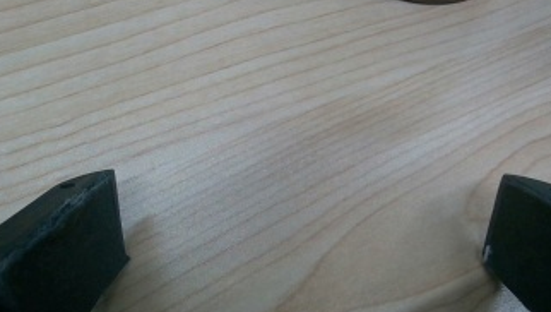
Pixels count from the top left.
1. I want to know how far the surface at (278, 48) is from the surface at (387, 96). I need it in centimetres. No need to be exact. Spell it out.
four centimetres
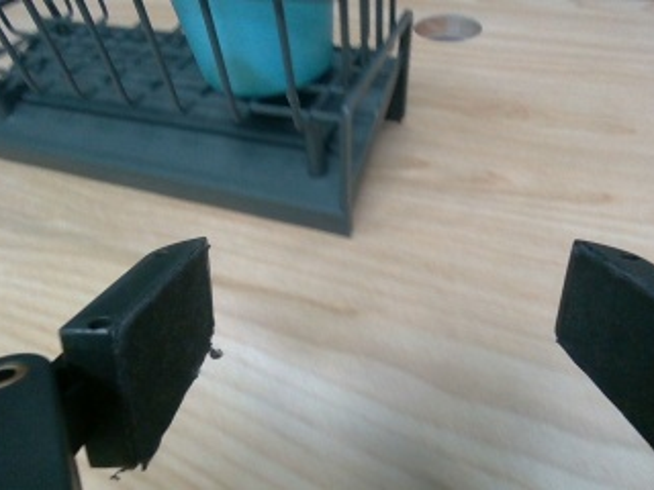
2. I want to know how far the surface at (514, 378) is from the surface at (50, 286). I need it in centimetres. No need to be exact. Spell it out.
eighteen centimetres
